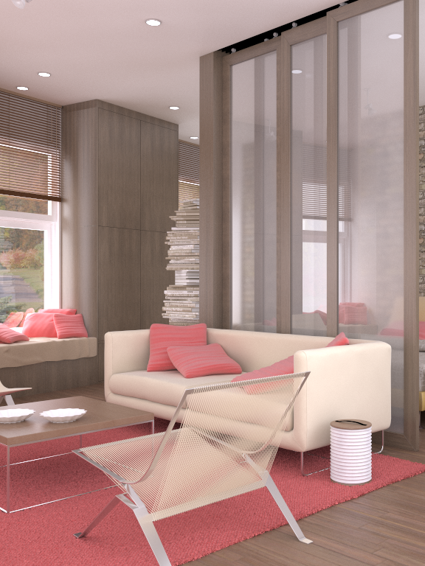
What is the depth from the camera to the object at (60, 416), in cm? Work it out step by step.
Opposite edges: (40, 413), (85, 413)
True span across the line of sight ≈ 24.6 cm
Apparent span = 85 − 40 = 45 px
Focal length ≈ 650 px
Depth = focal length × true span / apparent span = 650 × 24.6 / 45 = 355.3 cm
